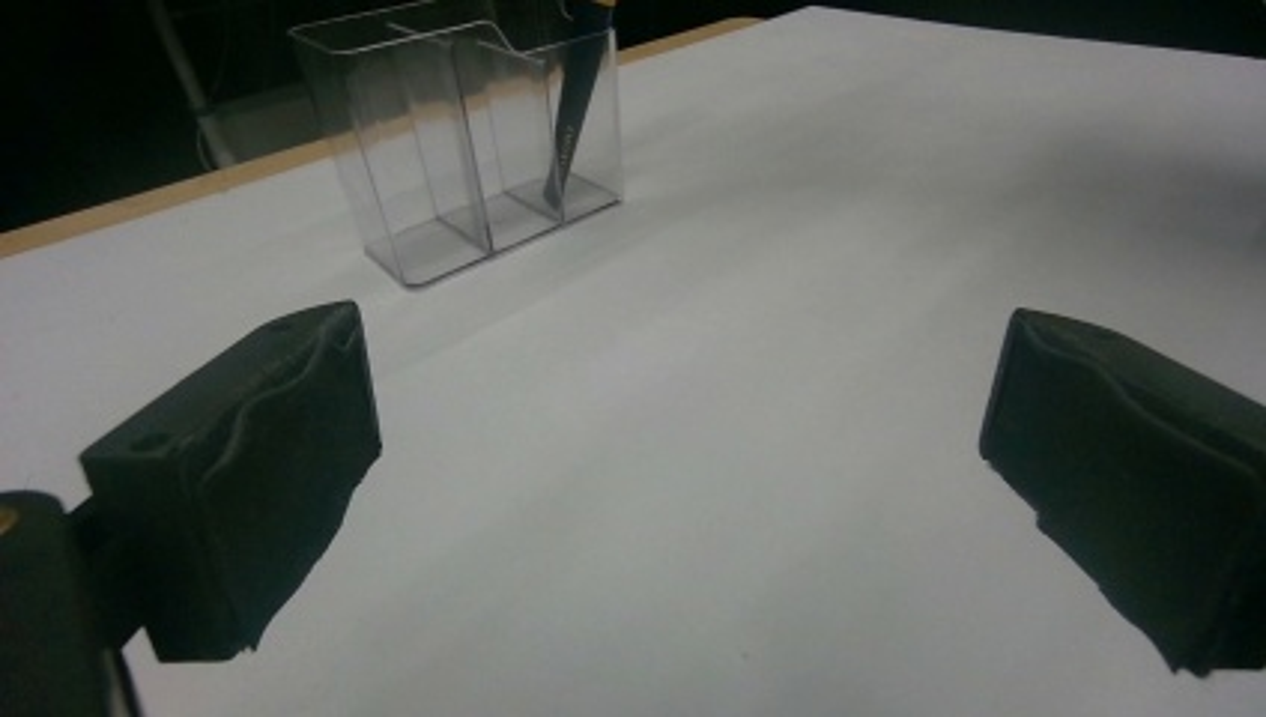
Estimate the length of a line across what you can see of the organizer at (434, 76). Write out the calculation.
Real size: about 13.0 cm
Opposite edges: (338, 163), (612, 70)
Size in the image = sqrt((612 - 338)^2 + (163 - 70)^2) = 289 px
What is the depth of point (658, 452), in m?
0.210
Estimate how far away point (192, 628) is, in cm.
6.5
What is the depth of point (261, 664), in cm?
16.0
